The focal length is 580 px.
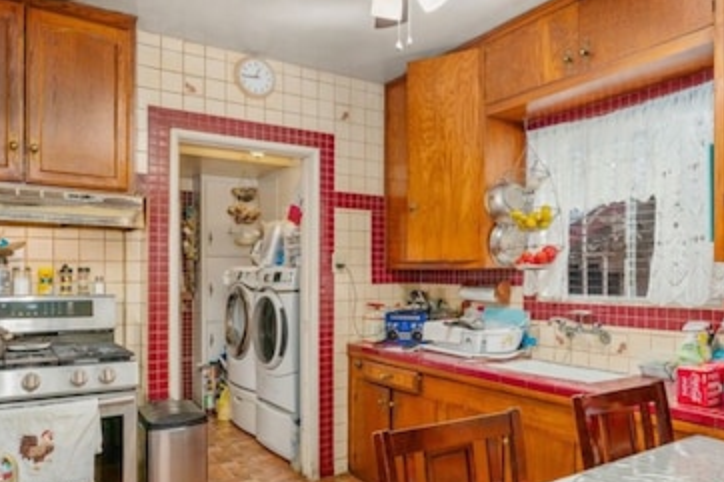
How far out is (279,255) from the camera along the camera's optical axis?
409cm

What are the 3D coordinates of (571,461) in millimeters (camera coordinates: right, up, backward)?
(815, -855, -2156)

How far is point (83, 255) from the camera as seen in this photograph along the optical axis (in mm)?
3066

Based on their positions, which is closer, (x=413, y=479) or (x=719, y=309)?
(x=413, y=479)

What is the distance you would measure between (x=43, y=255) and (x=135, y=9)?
1.25 meters

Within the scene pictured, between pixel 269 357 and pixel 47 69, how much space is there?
212 cm

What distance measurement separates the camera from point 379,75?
3747 mm

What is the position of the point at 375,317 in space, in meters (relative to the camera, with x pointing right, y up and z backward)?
(0.10, -0.49, -3.70)

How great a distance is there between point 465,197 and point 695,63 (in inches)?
49.4

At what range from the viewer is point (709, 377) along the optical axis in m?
1.84

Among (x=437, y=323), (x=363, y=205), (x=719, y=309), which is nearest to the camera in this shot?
(x=719, y=309)

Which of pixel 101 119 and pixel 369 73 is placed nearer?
pixel 101 119

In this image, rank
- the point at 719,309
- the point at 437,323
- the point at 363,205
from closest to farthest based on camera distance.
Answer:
the point at 719,309
the point at 437,323
the point at 363,205

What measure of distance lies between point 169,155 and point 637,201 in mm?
2372

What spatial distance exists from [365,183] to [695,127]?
6.60 feet

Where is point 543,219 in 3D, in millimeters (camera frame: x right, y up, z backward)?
(923, 109, -2874)

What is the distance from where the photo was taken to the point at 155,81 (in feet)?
10.5

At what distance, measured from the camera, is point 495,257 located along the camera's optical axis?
300 centimetres

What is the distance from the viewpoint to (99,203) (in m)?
2.84

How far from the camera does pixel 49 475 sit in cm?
239

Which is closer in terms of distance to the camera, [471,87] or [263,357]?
[471,87]

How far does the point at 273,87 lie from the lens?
139 inches

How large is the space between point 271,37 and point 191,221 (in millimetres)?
2583
